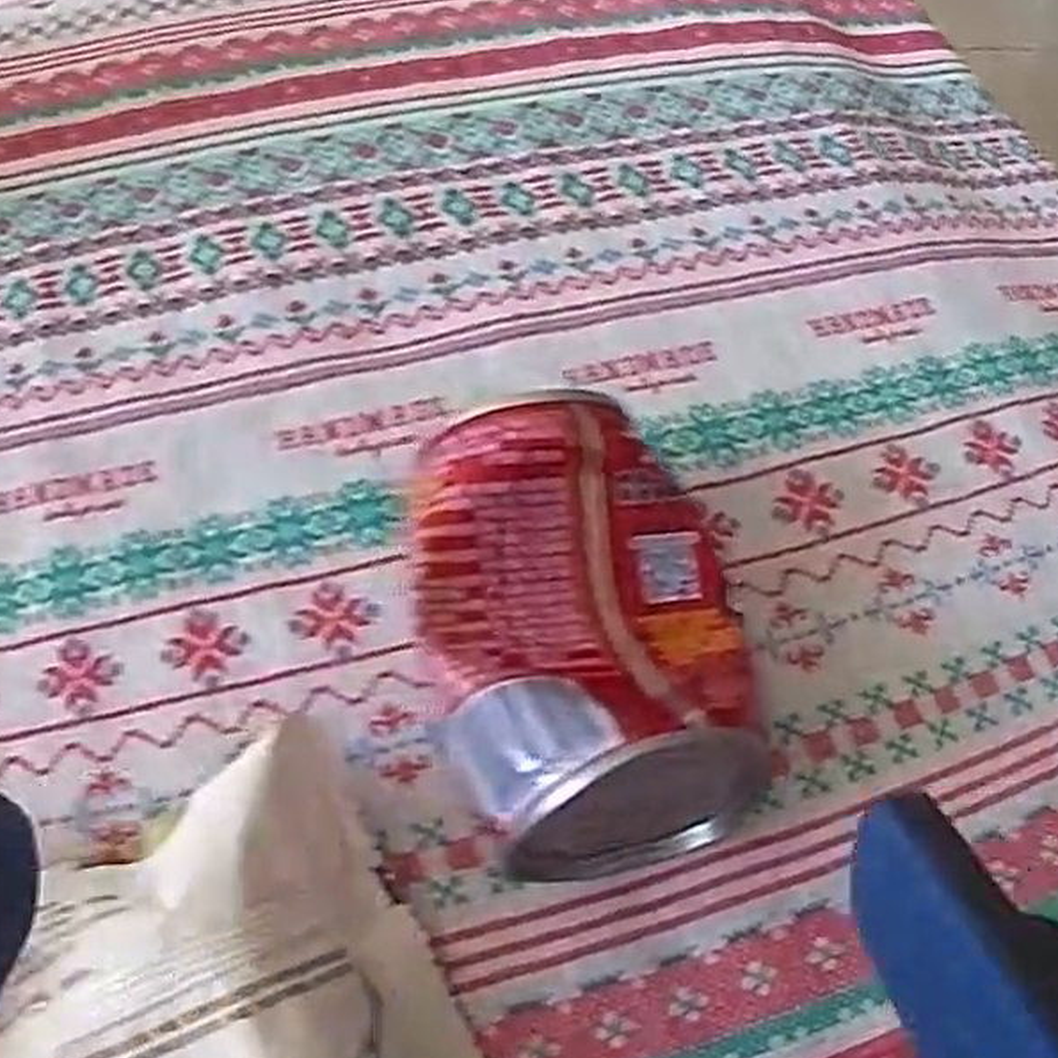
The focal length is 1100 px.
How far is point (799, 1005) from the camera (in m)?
0.185
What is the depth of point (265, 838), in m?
0.185
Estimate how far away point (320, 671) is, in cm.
22.5
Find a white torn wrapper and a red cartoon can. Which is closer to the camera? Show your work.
White torn wrapper: at (185, 1001), depth ≈ 16.7 cm
Red cartoon can: at (580, 632), depth ≈ 19.7 cm
Depths: 16.7 < 19.7
Closer: white torn wrapper
